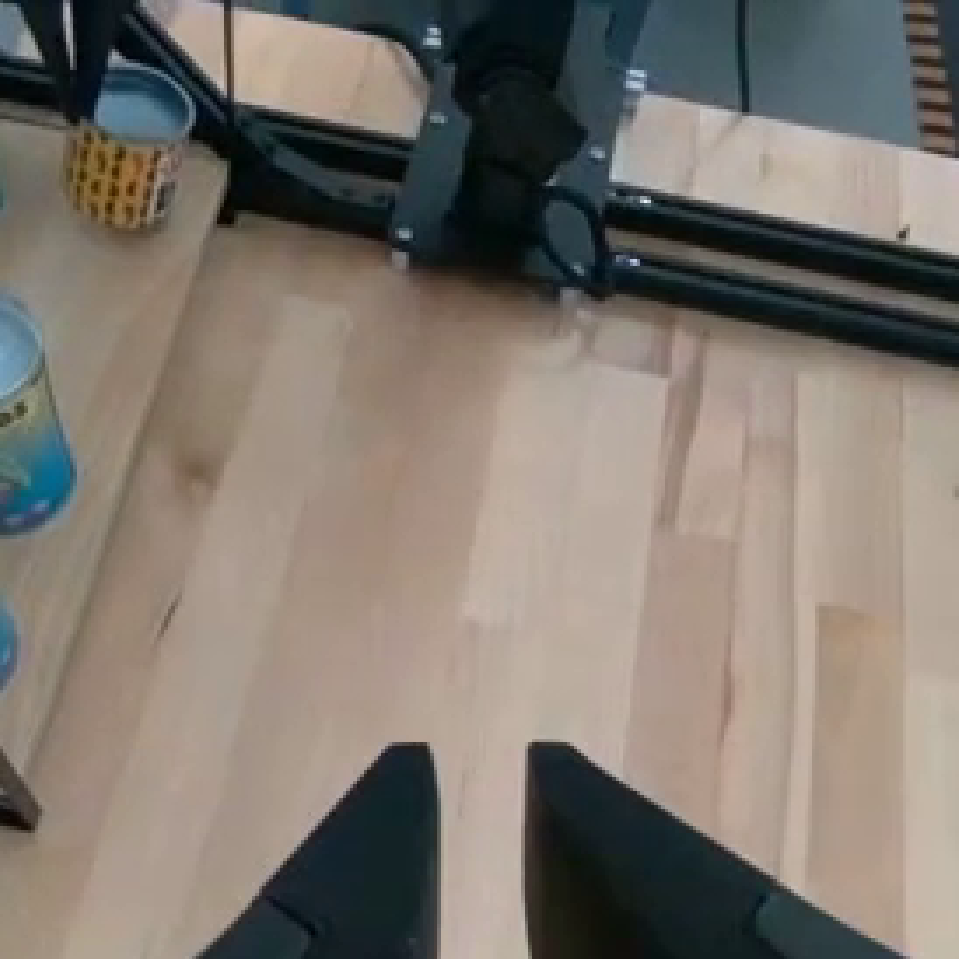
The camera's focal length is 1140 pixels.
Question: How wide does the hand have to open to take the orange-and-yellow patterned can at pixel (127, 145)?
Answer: Approx. 5.7cm.

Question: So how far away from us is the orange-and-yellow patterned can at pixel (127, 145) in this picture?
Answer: Approx. 59.1cm.

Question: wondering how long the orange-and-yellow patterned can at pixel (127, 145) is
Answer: Approx. 8.7cm.

